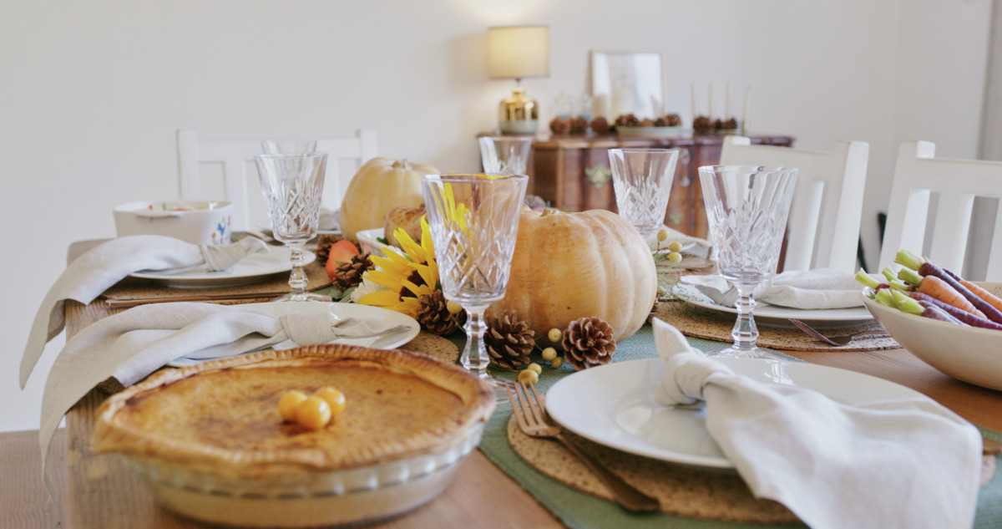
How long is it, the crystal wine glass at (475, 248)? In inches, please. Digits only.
6.8
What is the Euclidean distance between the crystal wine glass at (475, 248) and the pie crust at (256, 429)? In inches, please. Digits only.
9.2
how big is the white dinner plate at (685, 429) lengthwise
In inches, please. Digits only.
10.3
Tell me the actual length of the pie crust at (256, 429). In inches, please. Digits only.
9.7
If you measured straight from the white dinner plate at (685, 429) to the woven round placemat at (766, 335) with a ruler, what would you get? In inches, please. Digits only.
12.6
